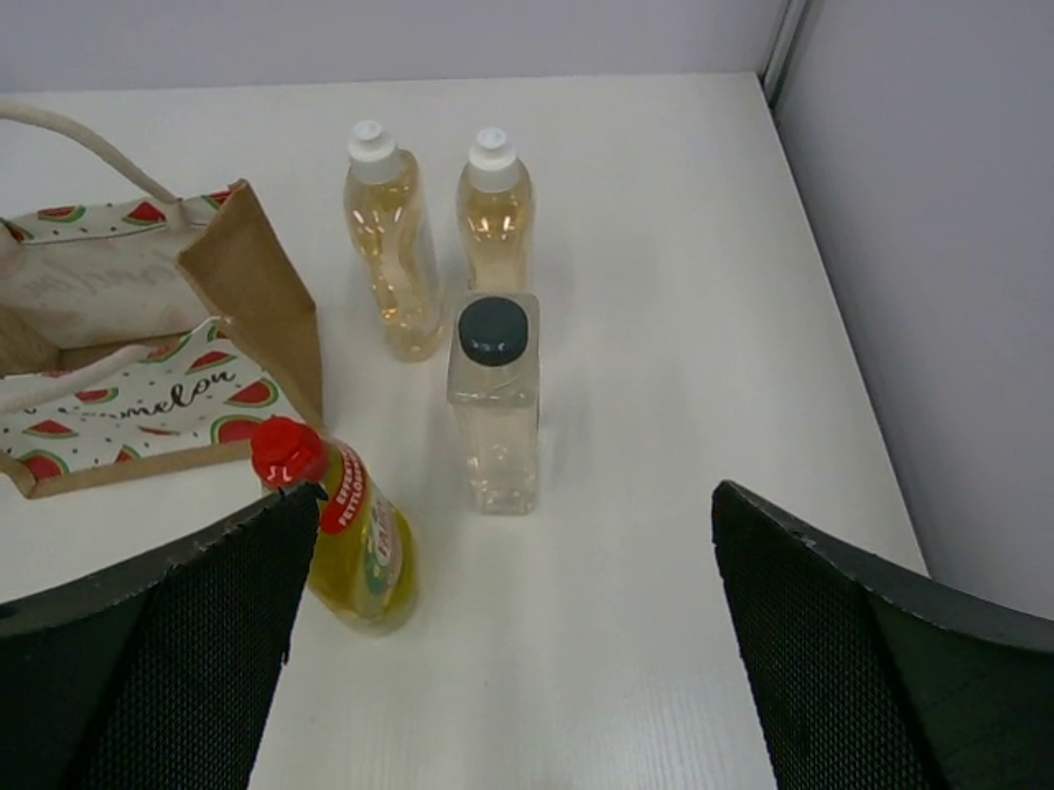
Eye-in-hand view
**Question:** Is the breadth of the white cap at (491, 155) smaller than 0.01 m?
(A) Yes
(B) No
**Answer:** (B)

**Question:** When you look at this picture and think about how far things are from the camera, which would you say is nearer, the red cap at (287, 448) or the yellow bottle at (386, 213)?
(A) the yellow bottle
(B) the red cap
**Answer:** (B)

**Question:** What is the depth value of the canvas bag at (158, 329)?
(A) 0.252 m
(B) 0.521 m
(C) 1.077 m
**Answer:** (B)

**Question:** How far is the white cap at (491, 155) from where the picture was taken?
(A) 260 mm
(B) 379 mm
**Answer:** (B)

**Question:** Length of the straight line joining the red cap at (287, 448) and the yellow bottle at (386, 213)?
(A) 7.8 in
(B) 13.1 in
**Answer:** (A)

